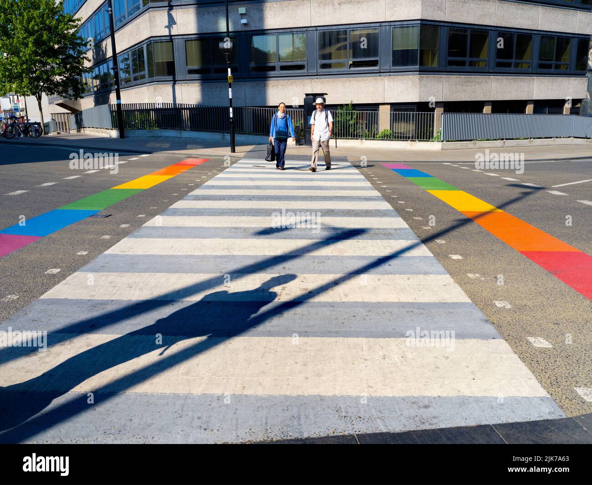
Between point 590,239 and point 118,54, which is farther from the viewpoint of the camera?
point 118,54

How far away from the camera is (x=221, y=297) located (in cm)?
567

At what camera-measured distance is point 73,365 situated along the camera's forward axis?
164 inches

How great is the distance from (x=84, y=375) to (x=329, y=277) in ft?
10.4

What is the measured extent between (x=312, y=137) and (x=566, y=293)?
1051 cm

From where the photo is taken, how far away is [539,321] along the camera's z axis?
506 cm

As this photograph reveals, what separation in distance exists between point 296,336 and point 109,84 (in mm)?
39120

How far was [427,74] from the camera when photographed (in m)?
27.1

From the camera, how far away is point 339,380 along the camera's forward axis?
157 inches

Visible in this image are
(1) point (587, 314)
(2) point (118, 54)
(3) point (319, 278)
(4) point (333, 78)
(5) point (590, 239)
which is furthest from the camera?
(2) point (118, 54)

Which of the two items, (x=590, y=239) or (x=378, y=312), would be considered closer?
(x=378, y=312)

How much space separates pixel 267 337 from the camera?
4.71 meters

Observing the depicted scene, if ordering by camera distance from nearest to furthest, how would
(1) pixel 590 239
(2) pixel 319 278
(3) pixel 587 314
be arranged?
(3) pixel 587 314 < (2) pixel 319 278 < (1) pixel 590 239

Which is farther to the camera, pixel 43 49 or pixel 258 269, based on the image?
pixel 43 49

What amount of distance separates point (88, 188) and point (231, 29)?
19.1m

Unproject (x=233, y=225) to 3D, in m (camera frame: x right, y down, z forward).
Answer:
(-1.09, -0.29, 8.95)

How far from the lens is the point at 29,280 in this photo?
6188mm

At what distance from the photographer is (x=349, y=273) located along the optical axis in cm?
650

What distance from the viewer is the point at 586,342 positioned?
180 inches

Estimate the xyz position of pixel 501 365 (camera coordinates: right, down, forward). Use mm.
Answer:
(1669, 1000, 4195)

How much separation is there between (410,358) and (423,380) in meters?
0.35

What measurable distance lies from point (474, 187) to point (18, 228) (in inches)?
417

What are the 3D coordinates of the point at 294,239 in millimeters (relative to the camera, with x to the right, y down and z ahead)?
(-18, -43, 8031)
